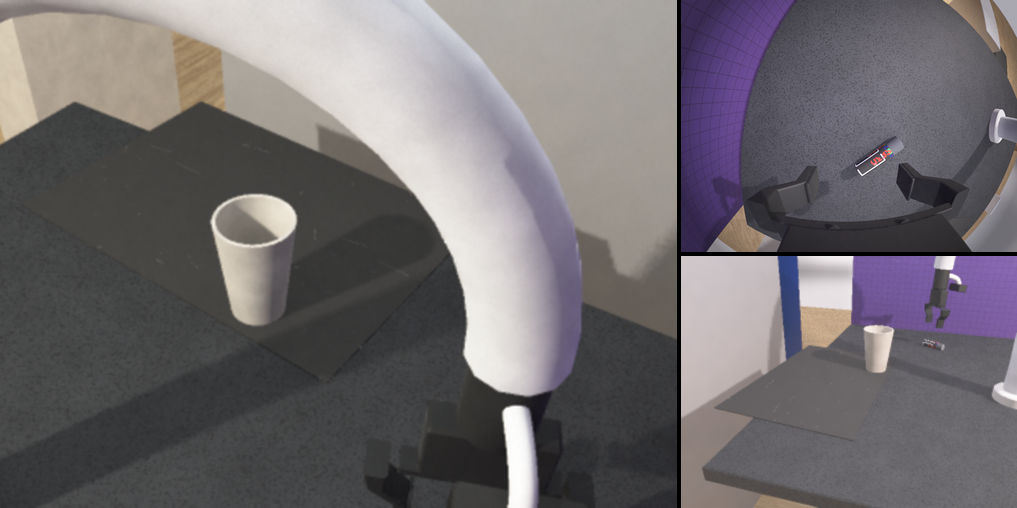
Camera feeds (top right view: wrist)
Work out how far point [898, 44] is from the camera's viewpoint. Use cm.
In this image, the depth of point [898, 44] is roughly 15.8 cm.

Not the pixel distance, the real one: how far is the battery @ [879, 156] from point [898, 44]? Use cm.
The segment joining the battery @ [879, 156] and point [898, 44] has a length of 16.2 cm.

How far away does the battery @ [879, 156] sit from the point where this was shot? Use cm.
The battery @ [879, 156] sits 16.4 cm from the camera.

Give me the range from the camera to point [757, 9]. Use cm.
Point [757, 9] sits 11.5 cm from the camera.

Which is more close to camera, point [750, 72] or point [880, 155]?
Of point [750, 72] and point [880, 155], the camera is closer to point [880, 155].

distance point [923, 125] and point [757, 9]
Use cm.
A string stretched from point [923, 125] to point [757, 9] would measure 33.2 cm.

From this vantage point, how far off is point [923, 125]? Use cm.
The estimated depth of point [923, 125] from the camera is 18.0 cm.

